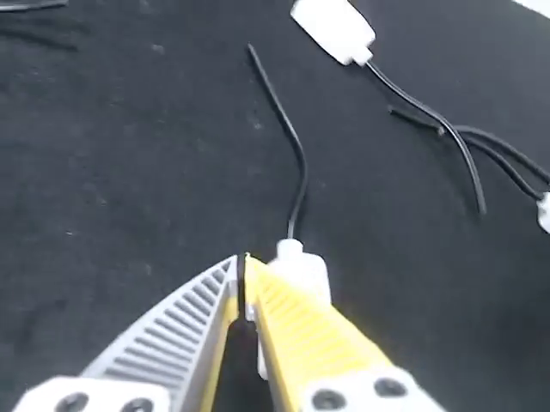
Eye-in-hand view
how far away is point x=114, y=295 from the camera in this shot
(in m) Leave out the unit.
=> 0.157
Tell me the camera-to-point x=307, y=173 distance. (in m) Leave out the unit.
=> 0.215
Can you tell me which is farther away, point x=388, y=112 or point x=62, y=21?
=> point x=388, y=112
